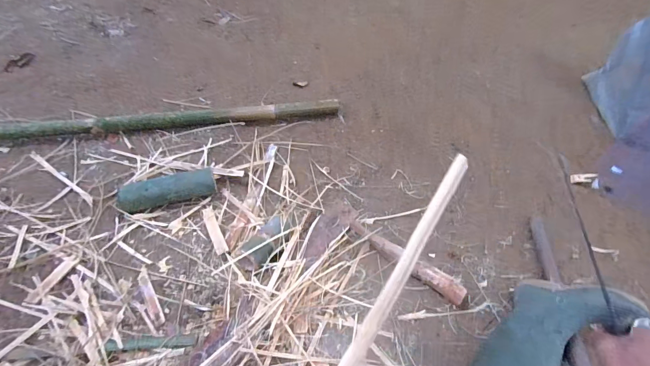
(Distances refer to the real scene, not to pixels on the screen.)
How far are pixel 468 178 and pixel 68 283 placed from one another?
1224 millimetres

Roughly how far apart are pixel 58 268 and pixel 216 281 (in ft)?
1.260

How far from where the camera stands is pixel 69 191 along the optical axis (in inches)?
41.31

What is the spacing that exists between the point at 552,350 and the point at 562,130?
3.775 feet

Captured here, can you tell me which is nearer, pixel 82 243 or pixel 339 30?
pixel 82 243

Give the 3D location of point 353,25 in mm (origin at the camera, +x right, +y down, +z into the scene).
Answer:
(174, -965, 2042)

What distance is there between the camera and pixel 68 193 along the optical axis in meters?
1.046

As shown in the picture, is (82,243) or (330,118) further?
(330,118)

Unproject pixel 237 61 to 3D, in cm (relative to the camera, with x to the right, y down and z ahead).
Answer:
(-43.5, -61.1, 169.3)

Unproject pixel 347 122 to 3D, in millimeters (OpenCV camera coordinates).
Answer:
(97, -256, 1413)

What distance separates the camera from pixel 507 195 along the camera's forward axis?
1172 mm

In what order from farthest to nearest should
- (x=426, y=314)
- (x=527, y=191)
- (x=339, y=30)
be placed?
(x=339, y=30)
(x=527, y=191)
(x=426, y=314)

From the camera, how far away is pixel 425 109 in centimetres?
147.2

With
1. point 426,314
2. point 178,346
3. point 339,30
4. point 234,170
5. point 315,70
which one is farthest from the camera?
point 339,30

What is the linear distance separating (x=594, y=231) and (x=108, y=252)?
4.910ft

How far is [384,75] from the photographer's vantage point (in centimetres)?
167.5

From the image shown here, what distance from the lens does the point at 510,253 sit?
3.227 feet

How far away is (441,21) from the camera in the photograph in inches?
83.61

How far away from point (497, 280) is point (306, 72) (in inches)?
48.78

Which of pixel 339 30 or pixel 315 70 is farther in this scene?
pixel 339 30

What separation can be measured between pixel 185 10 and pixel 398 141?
5.402 ft

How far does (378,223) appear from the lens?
3.465 ft

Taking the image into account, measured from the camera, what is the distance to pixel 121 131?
1220 millimetres
